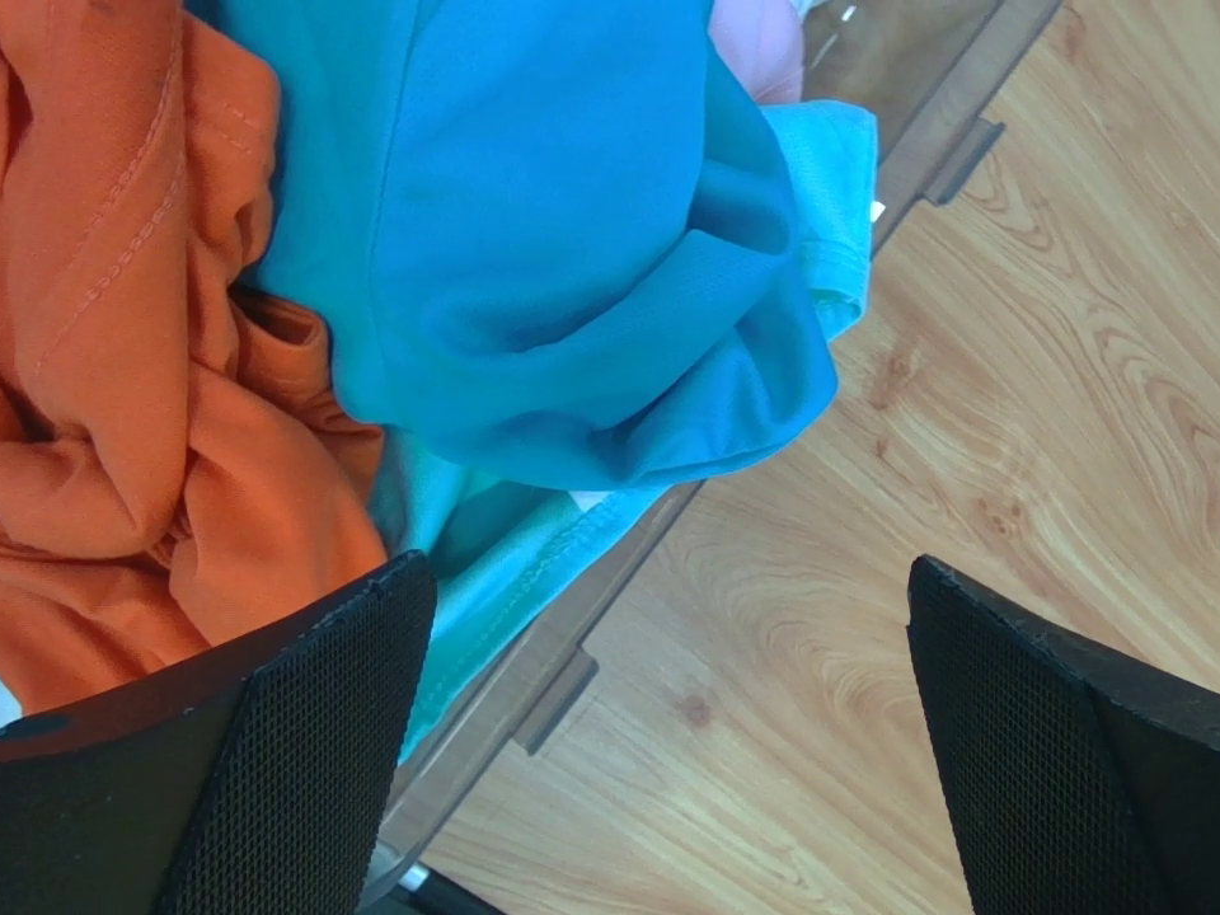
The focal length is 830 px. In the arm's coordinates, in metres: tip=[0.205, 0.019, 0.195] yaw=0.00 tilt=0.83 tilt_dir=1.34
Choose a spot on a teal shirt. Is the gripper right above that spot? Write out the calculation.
Teal shirt: at (557, 249)
Where the gripper would land: (588, 504)
Offset right in the image ≈ -0.014 m
Offset up in the image ≈ 0.066 m
Image right, in the arm's axes = (cos(yaw), sin(yaw)) = (cos(0.00), sin(0.00)) = (1.000, 0.000)
Image up, in the arm's axes = (-sin(yaw), cos(yaw)) = (0.000, 1.000)
Move = offset right × image right + offset up × image up = -0.014 × (1.000, 0.000) + 0.066 × (0.000, 1.000) = (-0.014, 0.066) m
Target = tip + move = (0.205, 0.019) + (-0.014, 0.066) = (0.191, 0.085) m
Distance to move = √((-0.014)² + 0.066²) = 0.067 m
Lined up (within 0.02 m)? 0.067 ≥ 0.02, so no
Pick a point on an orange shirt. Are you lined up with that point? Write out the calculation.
Orange shirt: at (60, 381)
Where the gripper would land: (588, 504)
Offset right in the image ≈ -0.120 m
Offset up in the image ≈ 0.034 m
Image right, in the arm's axes = (cos(yaw), sin(yaw)) = (cos(0.00), sin(0.00)) = (1.000, 0.000)
Image up, in the arm's axes = (-sin(yaw), cos(yaw)) = (0.000, 1.000)
Move = offset right × image right + offset up × image up = -0.120 × (1.000, 0.000) + 0.034 × (0.000, 1.000) = (-0.120, 0.034) m
Target = tip + move = (0.205, 0.019) + (-0.120, 0.034) = (0.085, 0.053) m
Distance to move = √((-0.120)² + 0.034²) = 0.125 m
Lined up (within 0.02 m)? 0.125 ≥ 0.02, so no
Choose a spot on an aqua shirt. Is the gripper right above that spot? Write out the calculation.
Aqua shirt: at (820, 182)
Where the gripper would land: (588, 504)
Offset right in the image ≈ 0.067 m
Offset up in the image ≈ 0.097 m
Image right, in the arm's axes = (cos(yaw), sin(yaw)) = (cos(0.00), sin(0.00)) = (1.000, 0.000)
Image up, in the arm's axes = (-sin(yaw), cos(yaw)) = (0.000, 1.000)
Move = offset right × image right + offset up × image up = 0.067 × (1.000, 0.000) + 0.097 × (0.000, 1.000) = (0.067, 0.097) m
Target = tip + move = (0.205, 0.019) + (0.067, 0.097) = (0.272, 0.116) m
Distance to move = √(0.067² + 0.097²) = 0.118 m
Lined up (within 0.02 m)? 0.118 ≥ 0.02, so no
